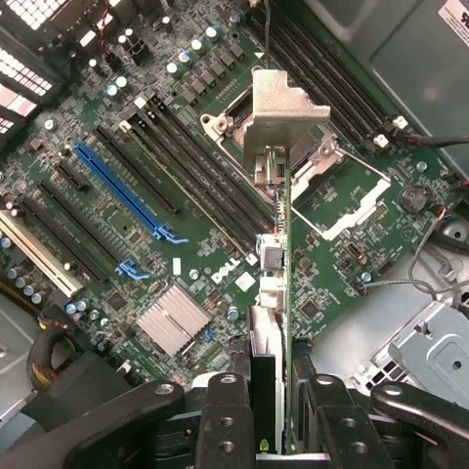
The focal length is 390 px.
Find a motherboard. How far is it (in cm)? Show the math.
Pixel: (125, 215)
Opposite edges: (80, 72), (341, 315)
Size in pixels = √((341 − 80)² + (315 − 72)²) = 357 px
True size ≈ 28.7 cm
Distance = focal length × true size / size in pixels = 390 × 28.7 / 357 = 31.4 cm
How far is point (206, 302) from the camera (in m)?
0.315
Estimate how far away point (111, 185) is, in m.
0.297
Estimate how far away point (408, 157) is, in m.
0.313
